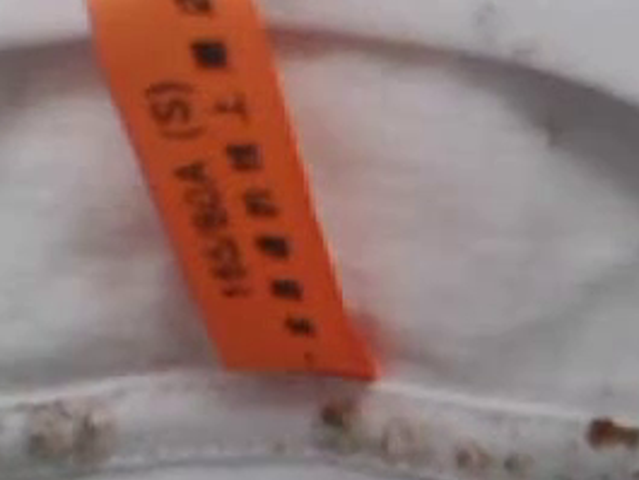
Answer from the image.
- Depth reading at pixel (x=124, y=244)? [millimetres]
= 115
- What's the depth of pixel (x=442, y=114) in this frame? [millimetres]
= 113
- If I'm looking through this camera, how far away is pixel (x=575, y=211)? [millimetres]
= 117
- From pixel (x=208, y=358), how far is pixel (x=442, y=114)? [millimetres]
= 35
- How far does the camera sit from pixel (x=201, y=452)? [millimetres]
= 123
